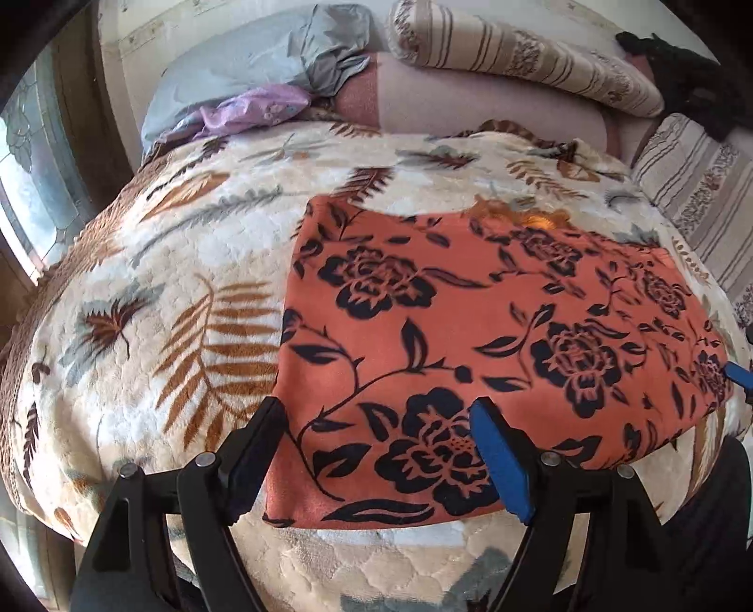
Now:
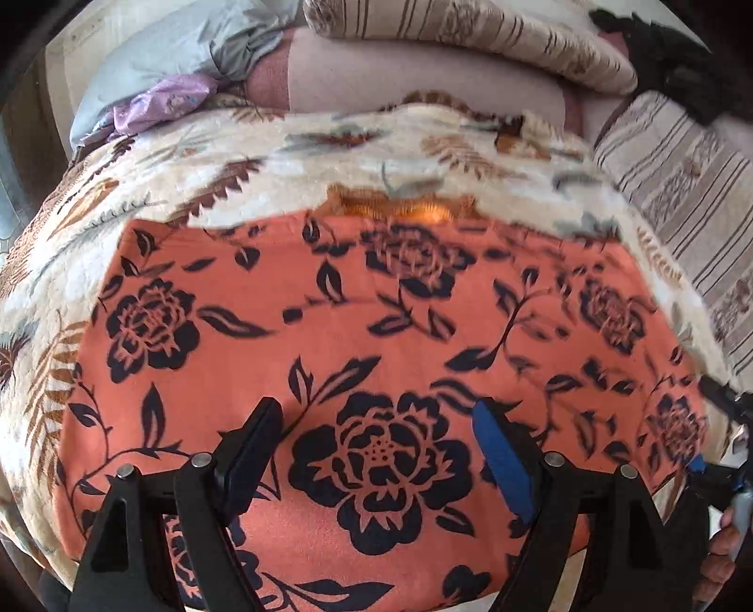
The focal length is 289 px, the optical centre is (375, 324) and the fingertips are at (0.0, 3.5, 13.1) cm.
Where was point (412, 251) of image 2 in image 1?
[546, 246]
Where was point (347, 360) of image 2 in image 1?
[539, 305]
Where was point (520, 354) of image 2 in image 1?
[621, 310]
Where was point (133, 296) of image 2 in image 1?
[341, 257]
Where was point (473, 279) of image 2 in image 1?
[584, 266]
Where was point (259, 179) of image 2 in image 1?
[395, 184]
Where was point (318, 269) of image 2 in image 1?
[497, 251]
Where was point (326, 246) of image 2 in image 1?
[492, 237]
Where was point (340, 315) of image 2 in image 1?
[524, 280]
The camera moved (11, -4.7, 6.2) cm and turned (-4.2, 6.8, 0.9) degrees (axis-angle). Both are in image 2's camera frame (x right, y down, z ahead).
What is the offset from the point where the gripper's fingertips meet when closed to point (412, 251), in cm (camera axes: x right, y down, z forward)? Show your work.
Match in image 1: (546, 246)
Lens distortion: too large to triangulate
Estimated depth: about 18.7 cm
Right of the camera = (x - centre x) * depth / focal length = (412 - 375) * 18.7 / 289 = 2.4 cm
Down from the camera = (y - centre y) * depth / focal length = (251 - 324) * 18.7 / 289 = -4.7 cm
From the fingertips = (right, down, depth) - fingertips = (2.4, -4.7, 18.7) - (0.0, 3.5, 13.1) = (2.4, -8.2, 5.6) cm
Between the fingers? no
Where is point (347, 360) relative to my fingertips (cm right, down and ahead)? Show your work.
Match in image 1: (539, 305)
Lens distortion: too large to triangulate
Estimated depth: about 13.7 cm
Right of the camera = (x - centre x) * depth / focal length = (347 - 375) * 13.7 / 289 = -1.3 cm
Down from the camera = (y - centre y) * depth / focal length = (360 - 324) * 13.7 / 289 = 1.7 cm
From the fingertips = (right, down, depth) - fingertips = (-1.3, 1.7, 13.7) - (0.0, 3.5, 13.1) = (-1.3, -1.8, 0.6) cm
Between the fingers? maybe
